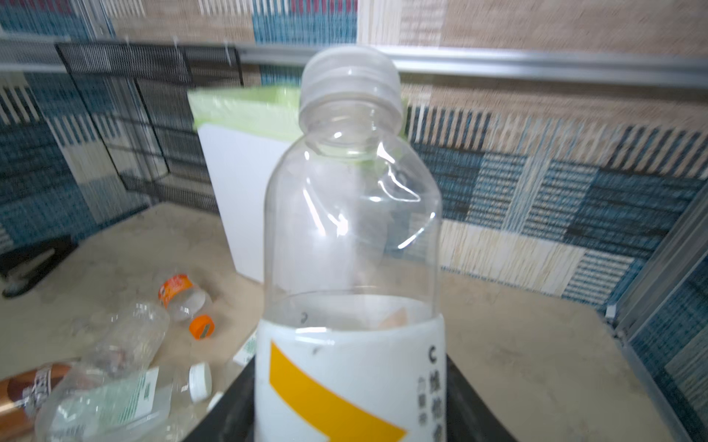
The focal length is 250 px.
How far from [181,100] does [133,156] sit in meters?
0.267

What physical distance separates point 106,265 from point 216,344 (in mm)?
344

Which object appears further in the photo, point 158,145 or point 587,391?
point 158,145

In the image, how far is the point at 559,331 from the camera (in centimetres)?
44.2

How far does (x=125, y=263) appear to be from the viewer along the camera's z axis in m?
0.522

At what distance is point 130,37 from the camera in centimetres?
57.3

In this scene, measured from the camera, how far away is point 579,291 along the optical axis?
503mm

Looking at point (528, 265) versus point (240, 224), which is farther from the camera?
point (528, 265)

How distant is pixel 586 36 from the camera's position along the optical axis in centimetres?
34.5

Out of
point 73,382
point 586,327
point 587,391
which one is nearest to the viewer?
point 73,382

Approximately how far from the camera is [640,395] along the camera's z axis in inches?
14.24

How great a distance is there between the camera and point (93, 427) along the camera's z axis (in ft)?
0.858

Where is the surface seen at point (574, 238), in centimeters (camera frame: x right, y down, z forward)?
(40.7, 3.0, 46.9)

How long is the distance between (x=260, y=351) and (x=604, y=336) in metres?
0.607

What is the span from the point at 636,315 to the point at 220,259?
2.656 feet

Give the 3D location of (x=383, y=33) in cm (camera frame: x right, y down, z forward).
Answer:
(4.9, -29.6, 41.8)

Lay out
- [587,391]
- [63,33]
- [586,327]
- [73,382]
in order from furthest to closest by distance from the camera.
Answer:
1. [63,33]
2. [586,327]
3. [587,391]
4. [73,382]

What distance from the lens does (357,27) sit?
42.6cm

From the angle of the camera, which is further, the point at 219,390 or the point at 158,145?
the point at 158,145

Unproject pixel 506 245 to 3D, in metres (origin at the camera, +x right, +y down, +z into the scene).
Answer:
(0.309, 0.047, 0.514)

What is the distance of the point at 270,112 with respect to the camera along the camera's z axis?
0.297m

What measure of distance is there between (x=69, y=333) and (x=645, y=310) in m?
0.963

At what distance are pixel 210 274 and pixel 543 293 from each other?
687 mm
